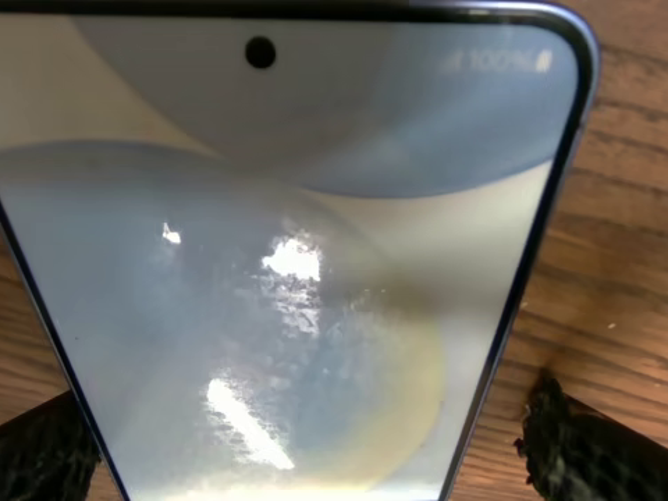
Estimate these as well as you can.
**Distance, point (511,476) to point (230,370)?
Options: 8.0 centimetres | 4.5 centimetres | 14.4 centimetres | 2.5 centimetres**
8.0 centimetres

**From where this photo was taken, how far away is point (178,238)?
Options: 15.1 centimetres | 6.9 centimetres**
6.9 centimetres

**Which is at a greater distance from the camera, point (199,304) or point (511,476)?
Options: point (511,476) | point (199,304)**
point (511,476)

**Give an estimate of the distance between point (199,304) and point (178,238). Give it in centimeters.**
1.3 centimetres.

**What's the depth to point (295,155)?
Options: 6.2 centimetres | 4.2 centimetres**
6.2 centimetres

